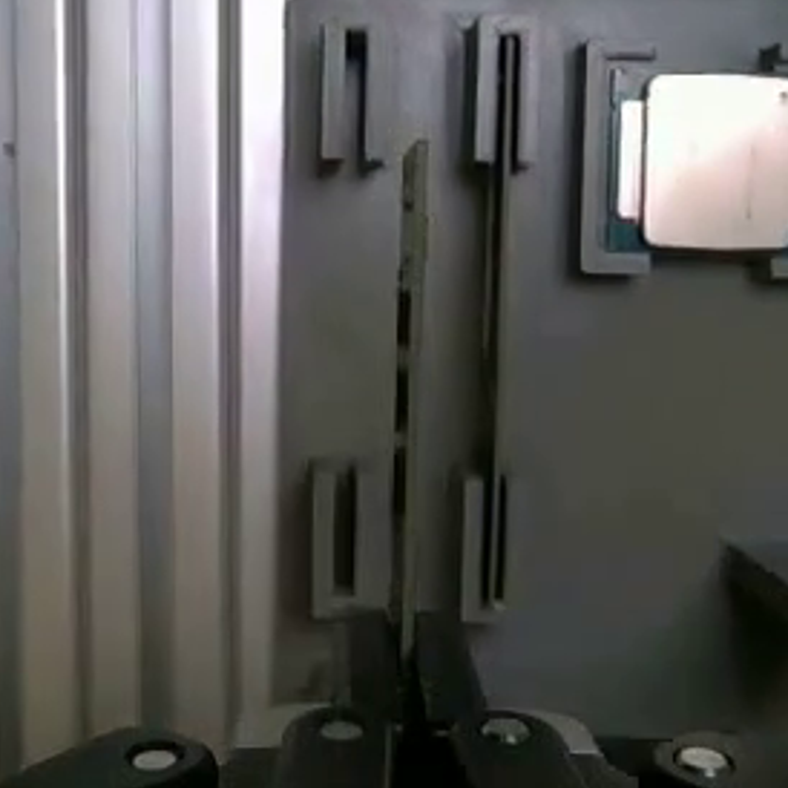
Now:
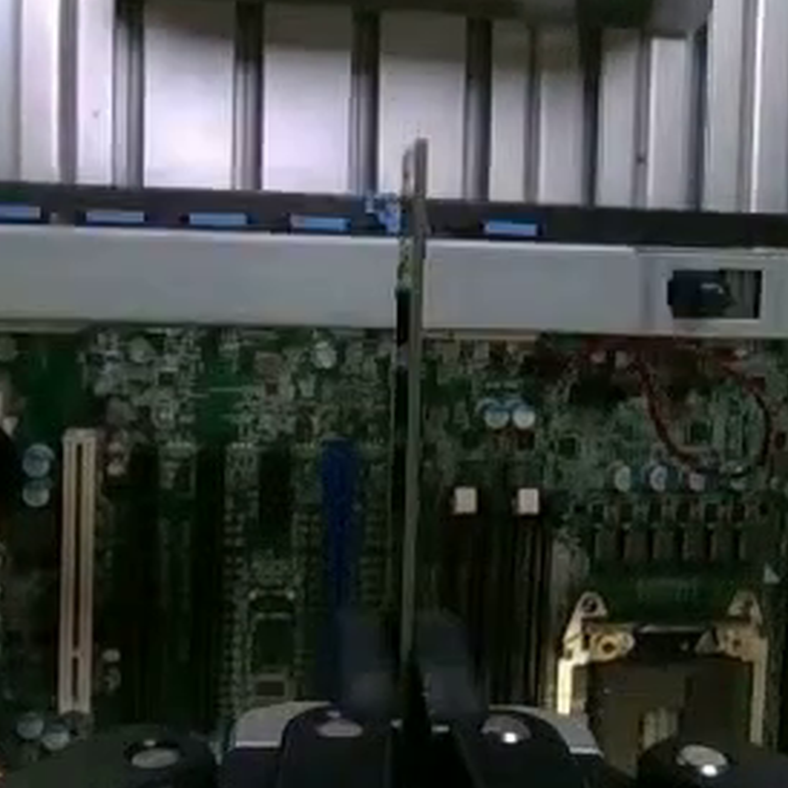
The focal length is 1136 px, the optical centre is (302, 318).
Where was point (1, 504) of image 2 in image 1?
out of view
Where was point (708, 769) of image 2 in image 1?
on the gripper
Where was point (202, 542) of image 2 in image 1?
out of view
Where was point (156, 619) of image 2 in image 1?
out of view
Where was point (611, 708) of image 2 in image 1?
out of view
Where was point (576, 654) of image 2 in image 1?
out of view
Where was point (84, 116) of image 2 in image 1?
out of view
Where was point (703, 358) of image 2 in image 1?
out of view
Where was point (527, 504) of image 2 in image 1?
out of view
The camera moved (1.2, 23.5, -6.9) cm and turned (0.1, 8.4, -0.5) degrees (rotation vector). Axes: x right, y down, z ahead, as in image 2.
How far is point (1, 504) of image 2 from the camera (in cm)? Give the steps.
In image 1: out of view, so can't triangulate
Depth by eye ≈ 29.1 cm
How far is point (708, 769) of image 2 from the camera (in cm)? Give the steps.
In image 1: it moves with the camera, so can't triangulate
Depth by eye ≈ 10.0 cm
